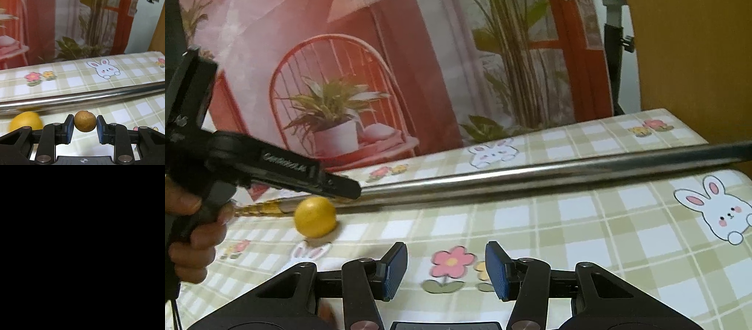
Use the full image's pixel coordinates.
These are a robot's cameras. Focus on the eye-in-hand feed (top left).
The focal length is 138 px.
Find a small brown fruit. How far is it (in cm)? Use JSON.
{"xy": [85, 121], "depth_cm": 13.3}
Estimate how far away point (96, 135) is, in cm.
22.7
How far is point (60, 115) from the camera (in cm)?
25.0
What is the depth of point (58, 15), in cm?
46.9
